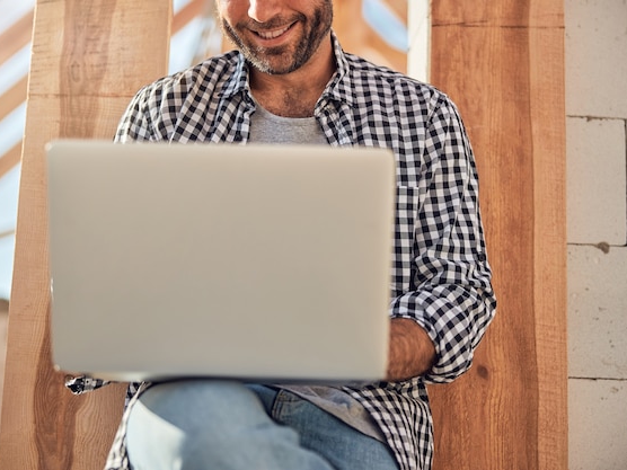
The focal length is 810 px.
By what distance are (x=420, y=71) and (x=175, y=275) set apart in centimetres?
116

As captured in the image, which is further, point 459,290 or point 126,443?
point 459,290

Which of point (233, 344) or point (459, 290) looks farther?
point (459, 290)

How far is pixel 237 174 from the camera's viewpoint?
81cm

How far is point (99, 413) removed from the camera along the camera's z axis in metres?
1.63

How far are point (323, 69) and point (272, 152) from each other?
2.86 ft

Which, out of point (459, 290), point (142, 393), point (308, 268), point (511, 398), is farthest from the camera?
point (511, 398)

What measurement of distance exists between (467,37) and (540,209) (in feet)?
1.31

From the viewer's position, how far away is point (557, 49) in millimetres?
1716

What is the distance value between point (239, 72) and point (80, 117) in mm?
383

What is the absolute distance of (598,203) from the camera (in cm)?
179

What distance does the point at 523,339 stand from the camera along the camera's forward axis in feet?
5.31

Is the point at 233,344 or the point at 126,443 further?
the point at 126,443

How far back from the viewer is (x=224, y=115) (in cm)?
153

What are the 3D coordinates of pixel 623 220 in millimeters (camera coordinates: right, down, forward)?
(689, -33, 1789)

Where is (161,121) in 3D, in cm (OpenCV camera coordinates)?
(-29, -21, 152)

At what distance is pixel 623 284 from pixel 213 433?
1197 millimetres

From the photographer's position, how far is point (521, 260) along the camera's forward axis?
1.64 meters

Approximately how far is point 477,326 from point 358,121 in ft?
1.53

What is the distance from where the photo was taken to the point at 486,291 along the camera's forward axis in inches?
52.5

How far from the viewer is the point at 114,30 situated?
5.78ft

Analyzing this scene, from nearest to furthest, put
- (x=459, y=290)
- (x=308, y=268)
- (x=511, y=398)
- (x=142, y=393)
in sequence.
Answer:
1. (x=308, y=268)
2. (x=142, y=393)
3. (x=459, y=290)
4. (x=511, y=398)

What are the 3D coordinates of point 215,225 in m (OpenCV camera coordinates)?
(-0.10, -0.01, 0.82)
